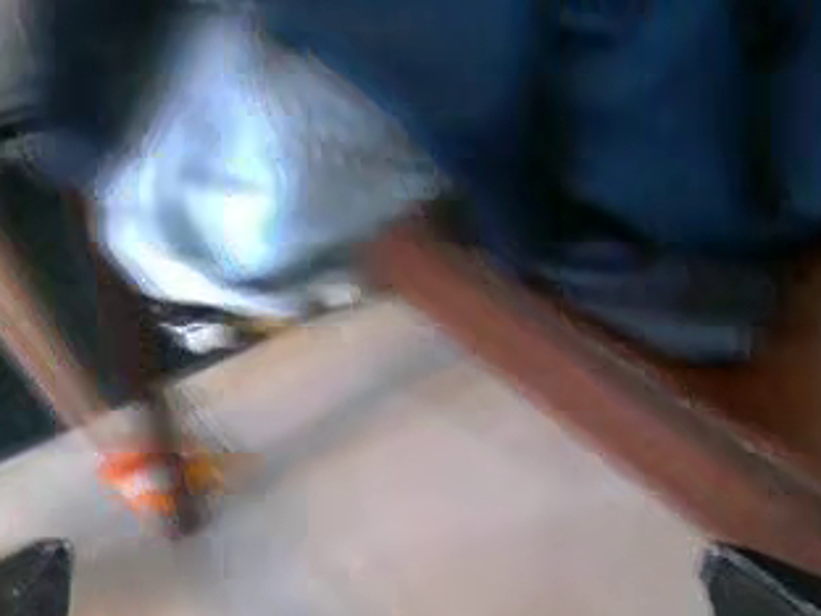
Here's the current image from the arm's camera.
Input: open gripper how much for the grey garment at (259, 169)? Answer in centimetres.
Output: ~8.6 cm
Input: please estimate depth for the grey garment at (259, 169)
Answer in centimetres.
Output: ~32.1 cm
